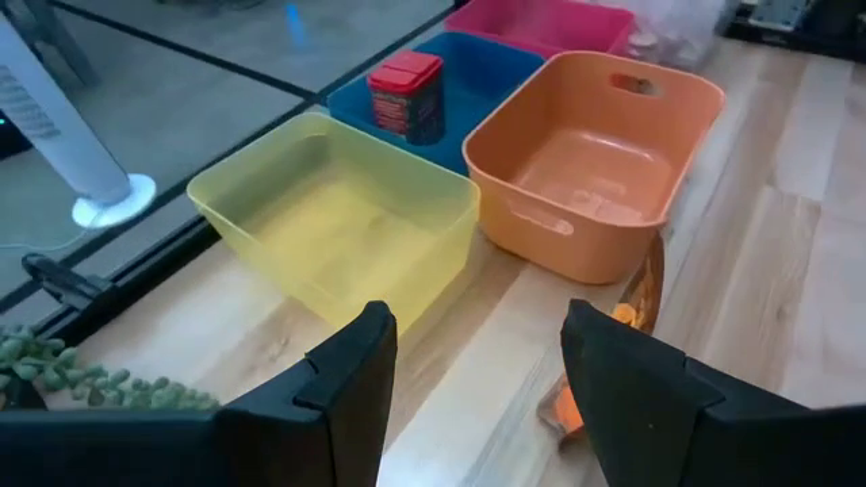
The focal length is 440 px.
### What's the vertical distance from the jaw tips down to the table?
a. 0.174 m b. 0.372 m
a.

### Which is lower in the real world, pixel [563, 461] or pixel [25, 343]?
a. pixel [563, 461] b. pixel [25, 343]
a.

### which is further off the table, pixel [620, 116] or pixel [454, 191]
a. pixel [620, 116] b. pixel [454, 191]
b.

